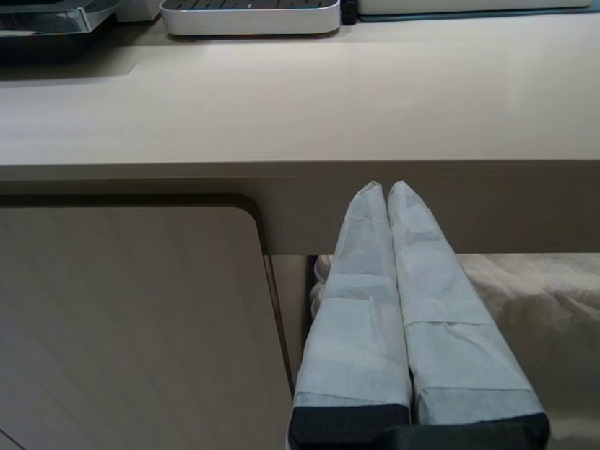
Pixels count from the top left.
For this image, is the camera closer to the spot at (386, 0) or not, when compared with the spot at (594, 339)? Answer yes or no.
=> Yes.
Between the spot at (169, 65) and the spot at (515, 188), which is at greater depth? Answer in a sentence.
=> When the spot at (169, 65) and the spot at (515, 188) are compared by camera distance, the farther is the spot at (169, 65).
Compute the depth of the spot at (60, 344) in camera coordinates. Answer in a sentence.
=> The estimated depth of the spot at (60, 344) from the camera is 51.1 cm.
What's the z-distance of the spot at (98, 102) from the camera? Answer in a sentence.
=> From the viewpoint of this photo, the spot at (98, 102) is 41.7 cm away.
How far into the scene is the spot at (157, 188), counting from the camera? Answer in a sentence.
=> From where the picture was taken, the spot at (157, 188) is about 36.1 cm away.
Give me the direct distance from the spot at (60, 344) to the spot at (169, 65). Answer in a sentence.
=> Measured point to point, the spot at (60, 344) and the spot at (169, 65) are 30.8 cm apart.
What's the 3D distance the spot at (594, 339) to the spot at (157, 188)? Reply in plain English.
=> Straight-line distance, the spot at (594, 339) to the spot at (157, 188): 60.4 cm.
